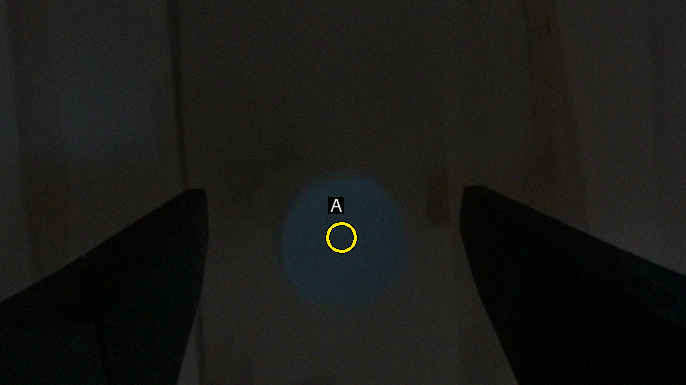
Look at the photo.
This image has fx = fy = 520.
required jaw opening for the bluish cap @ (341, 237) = 2.6 centimetres
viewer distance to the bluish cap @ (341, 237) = 10.4 centimetres
